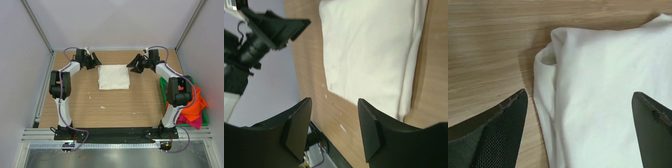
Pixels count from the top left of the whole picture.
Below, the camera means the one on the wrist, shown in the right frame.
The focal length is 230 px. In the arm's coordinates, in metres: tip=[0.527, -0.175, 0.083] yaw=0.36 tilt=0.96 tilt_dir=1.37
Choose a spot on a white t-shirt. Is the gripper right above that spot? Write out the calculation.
White t-shirt: at (620, 101)
Where the gripper would land: (545, 84)
Gap right in the image ≈ 0.081 m
Gap up in the image ≈ -0.025 m
Image right, in the arm's axes = (cos(yaw), sin(yaw)) = (cos(0.36), sin(0.36)) = (0.936, 0.352)
Image up, in the arm's axes = (-sin(yaw), cos(yaw)) = (-0.352, 0.936)
Move = gap right × image right + gap up × image up = 0.081 × (0.936, 0.352) + (-0.025) × (-0.352, 0.936) = (0.085, 0.005) m
New position = tip + move = (0.527, -0.175) + (0.085, 0.005) = (0.612, -0.170) m
Length of the move = √(0.085² + 0.005²) = 0.085 m
Lined up (within 0.02 m)? 0.085 ≥ 0.02, so no
